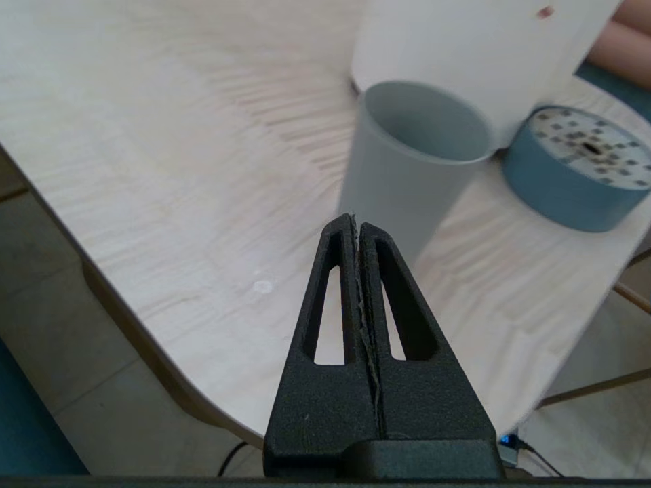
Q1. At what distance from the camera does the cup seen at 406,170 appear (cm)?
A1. 23.8

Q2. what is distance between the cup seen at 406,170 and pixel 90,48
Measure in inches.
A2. 15.8

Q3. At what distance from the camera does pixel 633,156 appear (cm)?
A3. 41.7

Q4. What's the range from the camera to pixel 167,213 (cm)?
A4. 32.0

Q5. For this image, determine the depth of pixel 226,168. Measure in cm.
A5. 36.8

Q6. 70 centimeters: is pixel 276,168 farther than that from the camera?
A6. No

